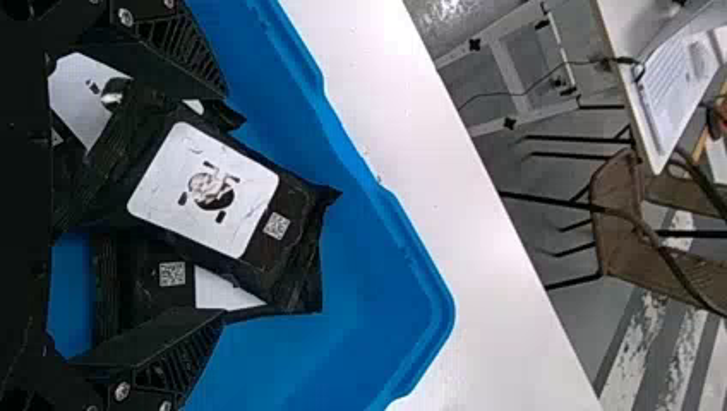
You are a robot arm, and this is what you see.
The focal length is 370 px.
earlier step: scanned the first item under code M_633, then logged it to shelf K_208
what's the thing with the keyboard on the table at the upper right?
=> an open laptop
If I'm looking through this camera, how far away is the point at 482,149, in m? Leave out the unit.
=> 1.63
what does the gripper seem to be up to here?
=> it seems to be picking packets out of a bin, or putting them in.
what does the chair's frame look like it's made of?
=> it looks like dark metal.
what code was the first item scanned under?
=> M_633
The labelled packet at 206,190: less than 0.28 m from camera?
=> Yes.
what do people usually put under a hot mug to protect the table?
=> a coaster
